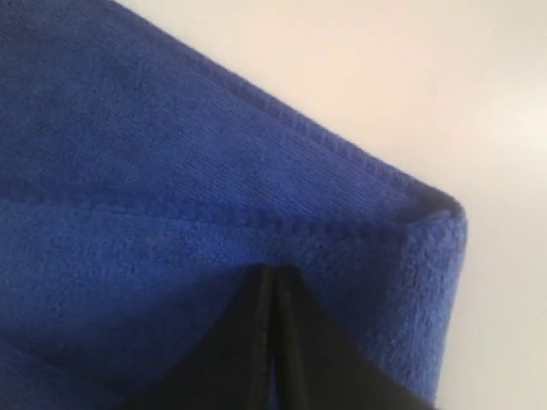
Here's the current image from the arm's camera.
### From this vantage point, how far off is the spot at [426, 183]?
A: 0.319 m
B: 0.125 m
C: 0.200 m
B

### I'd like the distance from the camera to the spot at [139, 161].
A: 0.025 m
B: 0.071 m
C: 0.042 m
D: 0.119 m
D

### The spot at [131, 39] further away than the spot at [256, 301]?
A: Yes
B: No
A

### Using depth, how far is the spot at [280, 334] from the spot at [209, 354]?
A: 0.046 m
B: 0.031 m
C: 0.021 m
C

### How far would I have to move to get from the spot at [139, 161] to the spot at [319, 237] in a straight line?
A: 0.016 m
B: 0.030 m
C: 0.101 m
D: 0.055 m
D

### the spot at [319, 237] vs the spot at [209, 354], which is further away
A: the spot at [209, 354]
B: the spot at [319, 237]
B

